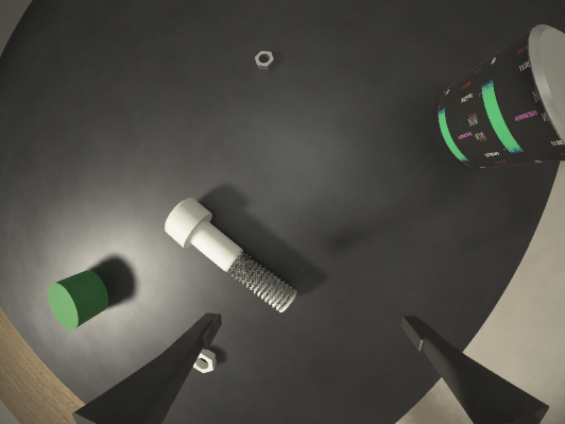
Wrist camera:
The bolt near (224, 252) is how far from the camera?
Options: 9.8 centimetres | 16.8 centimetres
16.8 centimetres
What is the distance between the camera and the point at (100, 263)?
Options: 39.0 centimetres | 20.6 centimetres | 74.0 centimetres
20.6 centimetres
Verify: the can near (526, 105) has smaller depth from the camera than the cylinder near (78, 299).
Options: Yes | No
Yes
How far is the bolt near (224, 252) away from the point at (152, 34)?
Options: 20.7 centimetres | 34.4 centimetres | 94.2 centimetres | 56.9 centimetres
20.7 centimetres
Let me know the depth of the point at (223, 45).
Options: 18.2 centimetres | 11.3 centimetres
18.2 centimetres
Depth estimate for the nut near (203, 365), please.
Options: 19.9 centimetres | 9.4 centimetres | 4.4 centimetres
19.9 centimetres
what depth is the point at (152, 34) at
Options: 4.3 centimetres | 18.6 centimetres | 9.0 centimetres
18.6 centimetres
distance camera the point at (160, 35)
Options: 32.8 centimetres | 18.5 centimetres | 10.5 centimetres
18.5 centimetres
